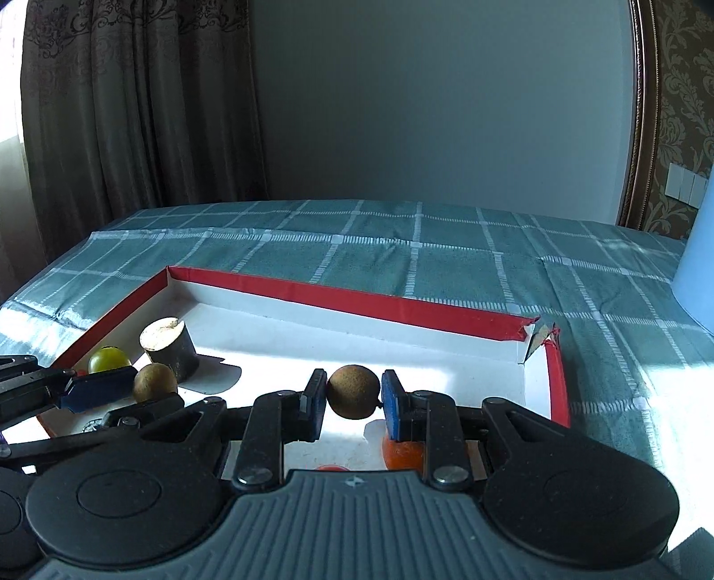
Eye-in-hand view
> Figure out the depth difference between the point at 510,345 and the closer brown round fruit at 354,391
(A) 4 centimetres
(B) 2 centimetres
(C) 14 centimetres
(D) 8 centimetres
D
> The orange at 401,452 vs the point at 293,185, which is nearer the lens?
(A) the point at 293,185
(B) the orange at 401,452
B
> For the point at 238,330 and the point at 372,384, which is farther from the camera?
(A) the point at 372,384
(B) the point at 238,330
B
> I want to know how far the orange at 401,452 is from the brown round fruit at 354,391.
(A) 3 centimetres
(B) 2 centimetres
A
